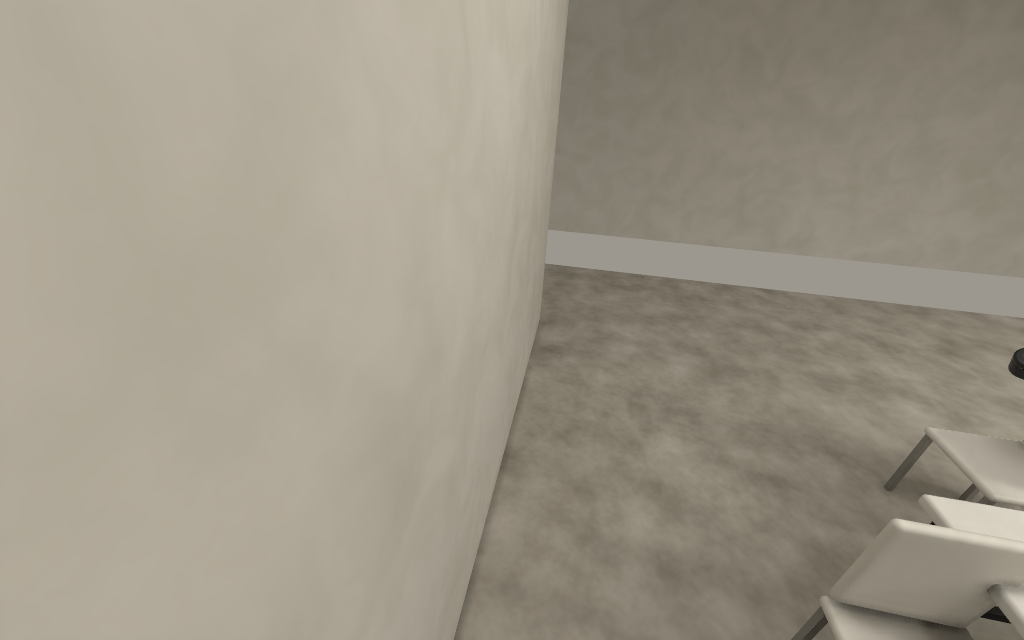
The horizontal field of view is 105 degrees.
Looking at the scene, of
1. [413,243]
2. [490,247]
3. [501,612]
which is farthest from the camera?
[501,612]

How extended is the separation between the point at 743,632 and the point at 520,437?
1386mm

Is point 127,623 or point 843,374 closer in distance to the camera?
point 127,623

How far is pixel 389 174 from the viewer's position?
585 millimetres

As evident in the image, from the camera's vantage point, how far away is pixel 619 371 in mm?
3184

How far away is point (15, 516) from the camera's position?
222 millimetres

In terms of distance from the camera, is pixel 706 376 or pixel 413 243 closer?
pixel 413 243

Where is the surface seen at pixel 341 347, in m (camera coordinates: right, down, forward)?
(-0.224, 0.036, 0.521)

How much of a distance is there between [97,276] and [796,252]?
23.214ft

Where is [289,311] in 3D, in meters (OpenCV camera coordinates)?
(-0.233, -0.009, 0.416)

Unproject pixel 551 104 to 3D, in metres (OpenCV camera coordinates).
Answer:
(0.243, -1.327, 2.447)

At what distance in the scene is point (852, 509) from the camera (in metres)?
2.20

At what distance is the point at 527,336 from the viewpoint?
2908 mm

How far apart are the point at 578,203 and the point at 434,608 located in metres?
5.58

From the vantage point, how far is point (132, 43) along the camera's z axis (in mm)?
247

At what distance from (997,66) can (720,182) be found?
9.401 ft

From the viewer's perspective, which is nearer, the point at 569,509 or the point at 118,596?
the point at 118,596

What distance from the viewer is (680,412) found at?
9.202 ft

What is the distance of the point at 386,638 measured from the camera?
0.84 meters

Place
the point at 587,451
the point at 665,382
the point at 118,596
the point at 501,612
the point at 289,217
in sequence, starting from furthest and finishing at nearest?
1. the point at 665,382
2. the point at 587,451
3. the point at 501,612
4. the point at 289,217
5. the point at 118,596

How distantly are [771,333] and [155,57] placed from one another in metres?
4.47

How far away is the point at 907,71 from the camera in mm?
4552

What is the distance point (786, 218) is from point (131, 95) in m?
6.79
